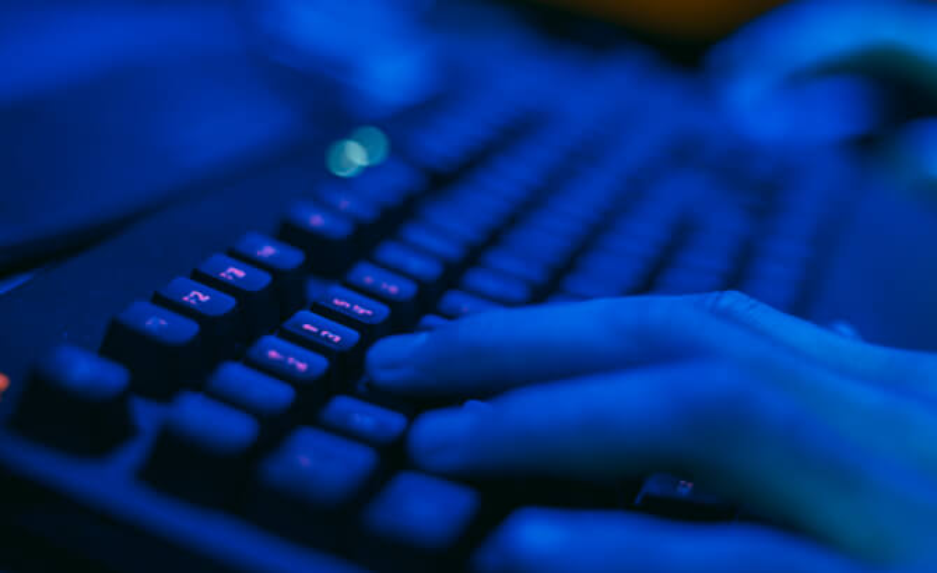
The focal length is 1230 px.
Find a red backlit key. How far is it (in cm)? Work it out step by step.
Pixel: (155, 348)
Edge pixels: (112, 320), (196, 375)
Apparent span = sqrt((196 - 112)**2 + (375 - 320)**2) = 100 px
Real span ~ 1.7 cm
Depth = focal length * real span / apparent span = 1230 * 1.7 / 100 = 20.9 cm
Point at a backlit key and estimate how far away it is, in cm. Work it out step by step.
Pixel: (76, 401)
Edge pixels: (21, 394), (127, 408)
Apparent span = sqrt((127 - 21)**2 + (408 - 394)**2) = 107 px
Real span ~ 1.7 cm
Depth = focal length * real span / apparent span = 1230 * 1.7 / 107 = 19.5 cm
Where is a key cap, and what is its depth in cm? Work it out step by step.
Pixel: (312, 481)
Edge pixels: (252, 512), (372, 449)
Apparent span = sqrt((372 - 252)**2 + (512 - 449)**2) = 136 px
Real span ~ 2.2 cm
Depth = focal length * real span / apparent span = 1230 * 2.2 / 136 = 19.9 cm
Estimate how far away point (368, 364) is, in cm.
23.0
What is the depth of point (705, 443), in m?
0.199
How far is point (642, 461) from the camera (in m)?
0.204
